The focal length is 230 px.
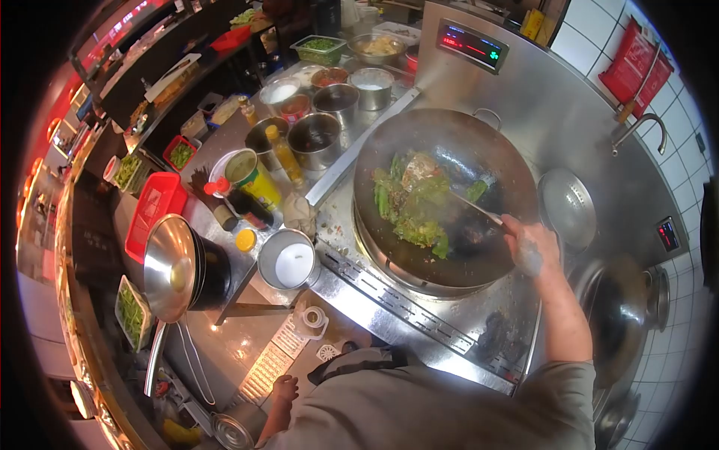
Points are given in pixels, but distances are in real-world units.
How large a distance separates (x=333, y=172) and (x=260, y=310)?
733 mm

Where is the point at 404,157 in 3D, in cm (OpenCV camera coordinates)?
(10.3, -22.6, 64.6)

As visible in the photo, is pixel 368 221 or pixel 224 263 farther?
pixel 224 263

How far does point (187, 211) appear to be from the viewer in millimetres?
695

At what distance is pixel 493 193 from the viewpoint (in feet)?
2.090

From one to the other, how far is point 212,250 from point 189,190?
0.297m

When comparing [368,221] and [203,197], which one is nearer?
[368,221]

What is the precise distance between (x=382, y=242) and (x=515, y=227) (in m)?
0.284

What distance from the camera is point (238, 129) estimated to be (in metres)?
0.773

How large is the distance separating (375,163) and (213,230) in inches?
22.29

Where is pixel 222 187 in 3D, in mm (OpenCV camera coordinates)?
(-315, -104, 417)

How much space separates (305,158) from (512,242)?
58.8cm

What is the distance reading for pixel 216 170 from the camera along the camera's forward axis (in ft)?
2.114

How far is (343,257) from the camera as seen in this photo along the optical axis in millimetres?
649

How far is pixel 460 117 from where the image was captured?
59.3 cm

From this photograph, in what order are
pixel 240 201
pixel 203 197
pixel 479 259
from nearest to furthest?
pixel 240 201
pixel 479 259
pixel 203 197

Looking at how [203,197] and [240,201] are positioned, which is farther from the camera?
[203,197]

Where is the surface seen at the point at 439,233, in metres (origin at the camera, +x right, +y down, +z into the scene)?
(0.195, -0.007, 0.627)

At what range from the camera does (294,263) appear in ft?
1.902

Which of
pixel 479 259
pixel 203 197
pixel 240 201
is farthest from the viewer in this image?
pixel 203 197

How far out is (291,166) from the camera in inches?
24.23

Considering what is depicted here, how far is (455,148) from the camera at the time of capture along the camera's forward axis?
65.2 centimetres

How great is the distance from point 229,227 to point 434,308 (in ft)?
2.155
